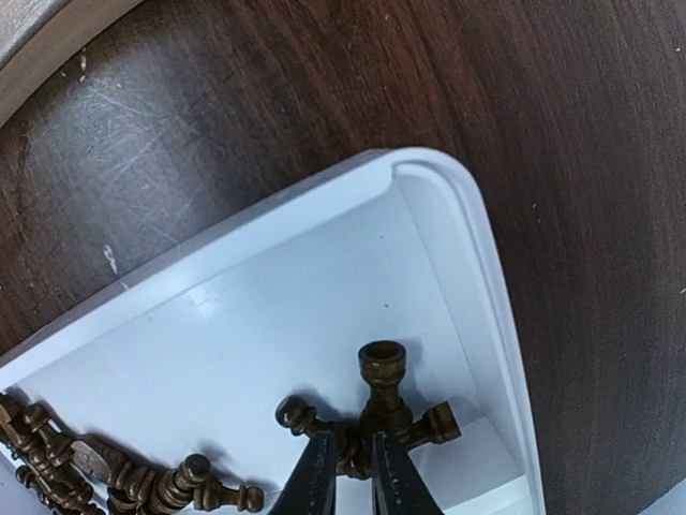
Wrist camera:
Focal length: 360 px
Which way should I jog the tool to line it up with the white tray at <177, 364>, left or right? Left.
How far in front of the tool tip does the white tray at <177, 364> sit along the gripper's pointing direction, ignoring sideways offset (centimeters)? 2.0 cm.
